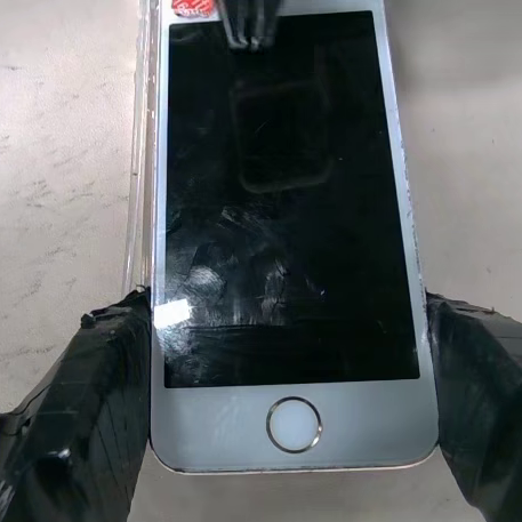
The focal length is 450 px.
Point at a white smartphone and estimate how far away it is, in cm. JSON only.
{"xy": [292, 356], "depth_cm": 8.8}
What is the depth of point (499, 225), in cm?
11.0
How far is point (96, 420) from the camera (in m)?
0.06
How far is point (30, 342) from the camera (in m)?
0.11
